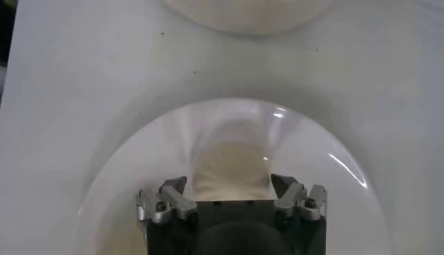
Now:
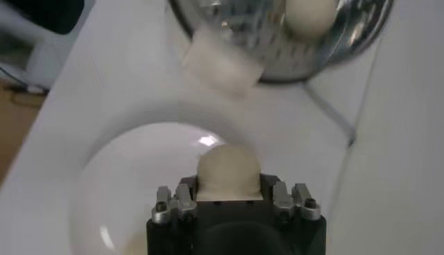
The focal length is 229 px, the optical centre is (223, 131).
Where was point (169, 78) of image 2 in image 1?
[165, 43]
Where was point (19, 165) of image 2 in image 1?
out of view
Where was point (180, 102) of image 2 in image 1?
[193, 73]
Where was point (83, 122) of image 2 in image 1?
[60, 151]
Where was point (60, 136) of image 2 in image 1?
[32, 182]
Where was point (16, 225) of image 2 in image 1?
out of view
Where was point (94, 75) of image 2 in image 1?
[54, 76]
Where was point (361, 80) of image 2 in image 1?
out of view
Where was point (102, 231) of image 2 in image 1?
out of view
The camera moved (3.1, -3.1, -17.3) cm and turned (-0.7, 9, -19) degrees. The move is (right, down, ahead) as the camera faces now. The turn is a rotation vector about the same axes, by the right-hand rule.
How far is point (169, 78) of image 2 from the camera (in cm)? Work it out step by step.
In image 1: (165, 43)
Lens distortion: small
With the camera's turn undone = (165, 43) rotated by (0.7, -9, 19) degrees = (160, 15)
Parallax in y = 15 - 78 = -63 px
Pixels from centre = 15 - 131 = -116 px
Depth = (focal length * move down - pixels from centre * move ahead) / parallax = (229 * (-3.1) - (-116) * (-17.3)) / (-63) = (-709.9 - 2006.8) / (-63) = -2716.7 / (-63) = 43.1 cm
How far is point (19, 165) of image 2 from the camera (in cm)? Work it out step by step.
In image 1: out of view, so can't triangulate
Depth ~ 36.0 cm
